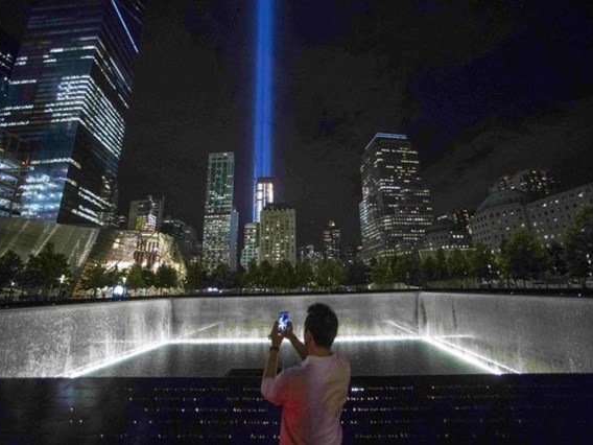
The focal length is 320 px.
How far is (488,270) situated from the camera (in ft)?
195

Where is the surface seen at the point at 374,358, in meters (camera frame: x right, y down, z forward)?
(5.94, 10.39, 24.32)

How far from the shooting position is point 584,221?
3752cm

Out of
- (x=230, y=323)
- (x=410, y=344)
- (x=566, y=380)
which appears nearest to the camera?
(x=566, y=380)

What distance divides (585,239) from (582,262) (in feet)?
9.34

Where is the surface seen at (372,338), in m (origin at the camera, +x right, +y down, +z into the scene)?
(8.26, 12.69, 34.76)

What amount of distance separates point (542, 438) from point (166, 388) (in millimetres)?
6007

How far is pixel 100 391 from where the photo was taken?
580 centimetres

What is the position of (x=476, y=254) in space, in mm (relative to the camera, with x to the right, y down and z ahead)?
(34331, 6100, 60519)

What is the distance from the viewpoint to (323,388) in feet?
8.40

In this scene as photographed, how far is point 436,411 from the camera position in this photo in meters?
5.13

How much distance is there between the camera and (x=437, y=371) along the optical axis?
20.2 m

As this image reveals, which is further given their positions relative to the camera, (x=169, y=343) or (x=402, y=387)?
(x=169, y=343)

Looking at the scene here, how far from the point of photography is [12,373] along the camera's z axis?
17094 mm

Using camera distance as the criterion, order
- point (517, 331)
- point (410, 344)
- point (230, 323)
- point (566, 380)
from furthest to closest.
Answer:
point (230, 323)
point (410, 344)
point (517, 331)
point (566, 380)

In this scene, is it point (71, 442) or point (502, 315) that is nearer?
point (71, 442)

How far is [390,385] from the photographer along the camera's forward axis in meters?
5.82

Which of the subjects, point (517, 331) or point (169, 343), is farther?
point (169, 343)

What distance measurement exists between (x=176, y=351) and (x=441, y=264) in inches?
2200

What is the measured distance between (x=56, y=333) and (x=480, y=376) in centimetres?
2438

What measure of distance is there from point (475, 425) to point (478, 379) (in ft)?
3.85

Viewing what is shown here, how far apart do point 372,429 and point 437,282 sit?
247ft

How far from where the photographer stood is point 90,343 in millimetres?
23927
